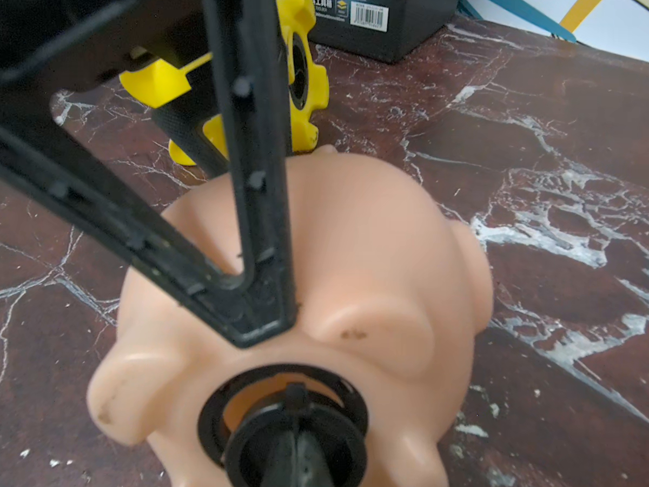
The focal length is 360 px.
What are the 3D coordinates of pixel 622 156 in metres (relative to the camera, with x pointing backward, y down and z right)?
(-0.279, -0.058, 0.211)

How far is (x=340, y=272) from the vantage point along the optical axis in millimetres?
80

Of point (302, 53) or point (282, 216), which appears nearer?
point (282, 216)

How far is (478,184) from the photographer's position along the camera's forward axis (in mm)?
260

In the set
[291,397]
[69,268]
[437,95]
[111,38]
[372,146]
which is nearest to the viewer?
[111,38]

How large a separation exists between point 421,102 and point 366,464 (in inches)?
11.94

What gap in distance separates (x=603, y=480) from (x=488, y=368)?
0.051 m

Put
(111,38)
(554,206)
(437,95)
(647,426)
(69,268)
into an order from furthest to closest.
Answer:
(437,95) > (554,206) > (69,268) > (647,426) > (111,38)

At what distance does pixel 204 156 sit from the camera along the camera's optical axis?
0.163 meters

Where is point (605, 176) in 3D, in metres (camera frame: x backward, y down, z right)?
(-0.265, -0.043, 0.189)

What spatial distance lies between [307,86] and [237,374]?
220mm

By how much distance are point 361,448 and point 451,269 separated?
0.155ft

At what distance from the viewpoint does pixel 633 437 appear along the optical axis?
0.524 ft

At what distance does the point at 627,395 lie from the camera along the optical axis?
0.559ft

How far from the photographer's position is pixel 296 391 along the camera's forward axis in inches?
3.32

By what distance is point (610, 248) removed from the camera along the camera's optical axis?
22.4 centimetres

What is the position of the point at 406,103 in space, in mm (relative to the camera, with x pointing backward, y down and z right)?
(-331, -116, 71)

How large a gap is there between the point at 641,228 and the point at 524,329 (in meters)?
0.110

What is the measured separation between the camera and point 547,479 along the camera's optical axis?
5.87 inches

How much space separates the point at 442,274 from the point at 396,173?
0.031 m

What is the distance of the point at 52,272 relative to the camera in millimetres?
209

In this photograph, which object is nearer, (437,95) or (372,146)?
(372,146)
